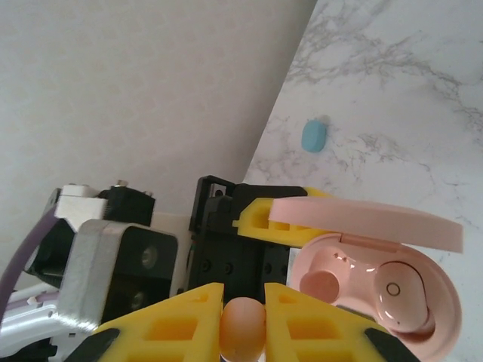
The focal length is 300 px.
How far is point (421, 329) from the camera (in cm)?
9.1
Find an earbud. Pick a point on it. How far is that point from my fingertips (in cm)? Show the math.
Where the fingertips would meet: pixel (245, 292), depth ~ 9.4 cm
Earbud: pixel (401, 305), depth ~ 9.3 cm
Ahead = object depth - fingertip depth = 9.3 - 9.4 = -0.1 cm
Right of the fingertips ~ 5.0 cm
Down from the fingertips ~ 0.4 cm
Total distance = sqrt(ahead**2 + right**2 + down**2) = sqrt((-0.1)**2 + 5.0**2 + 0.4**2) = 5.0 cm
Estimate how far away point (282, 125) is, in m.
0.67
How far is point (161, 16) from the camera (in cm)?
60.3
